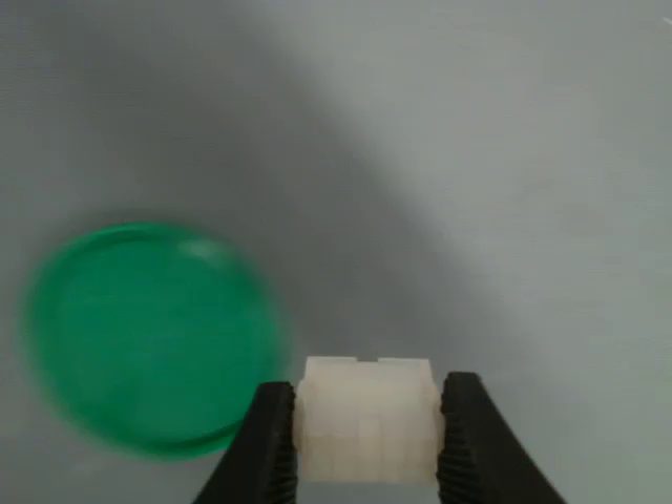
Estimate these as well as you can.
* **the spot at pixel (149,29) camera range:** 7.3in.
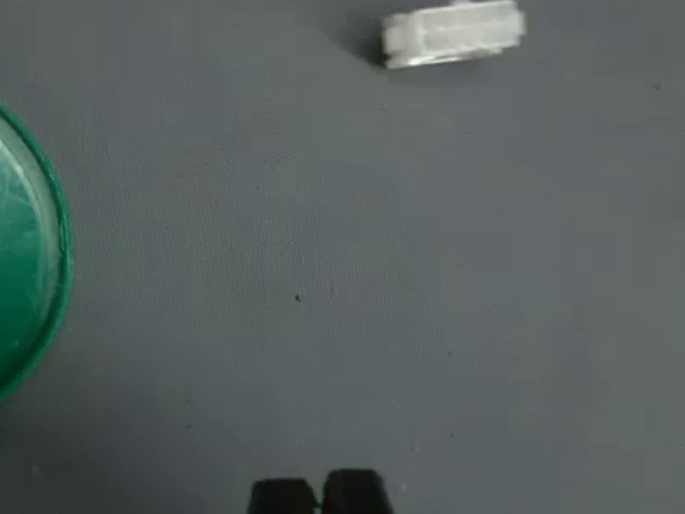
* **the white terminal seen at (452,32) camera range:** 9.0in.
